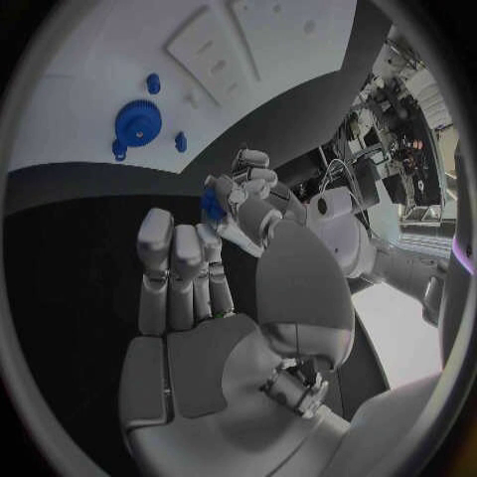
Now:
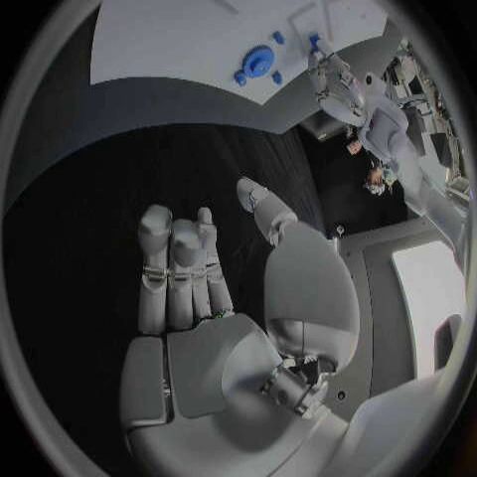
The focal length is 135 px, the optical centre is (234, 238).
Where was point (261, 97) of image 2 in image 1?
[175, 165]
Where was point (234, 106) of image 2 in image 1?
[139, 178]
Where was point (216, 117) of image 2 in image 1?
[120, 190]
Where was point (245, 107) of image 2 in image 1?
[157, 177]
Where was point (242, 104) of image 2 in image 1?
[151, 174]
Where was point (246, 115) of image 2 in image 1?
[165, 184]
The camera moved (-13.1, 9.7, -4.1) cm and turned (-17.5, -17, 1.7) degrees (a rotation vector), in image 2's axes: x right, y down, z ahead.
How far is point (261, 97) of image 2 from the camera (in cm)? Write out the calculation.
In image 1: (175, 165)
Lens distortion: too large to triangulate
Depth by eye ~ 27.9 cm
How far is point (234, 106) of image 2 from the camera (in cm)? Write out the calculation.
In image 1: (139, 178)
Lens distortion: too large to triangulate
Depth by eye ~ 27.8 cm
